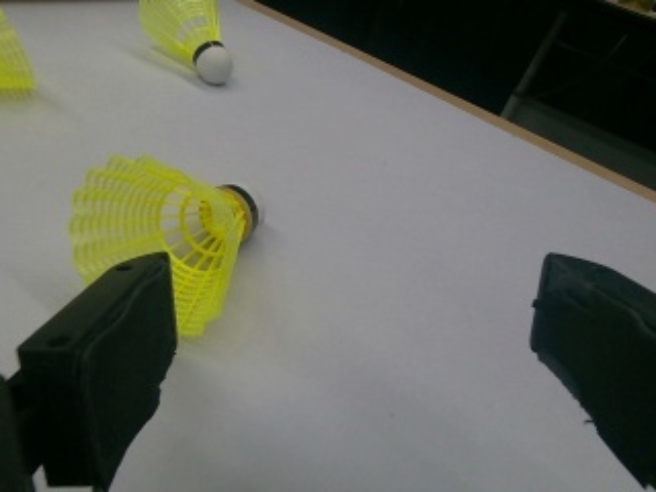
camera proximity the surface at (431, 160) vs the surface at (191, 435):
the surface at (191, 435)
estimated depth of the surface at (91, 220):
6.3 inches
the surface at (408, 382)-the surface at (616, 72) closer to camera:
the surface at (408, 382)
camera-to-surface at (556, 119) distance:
61.6 inches
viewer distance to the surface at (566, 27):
56.6 inches
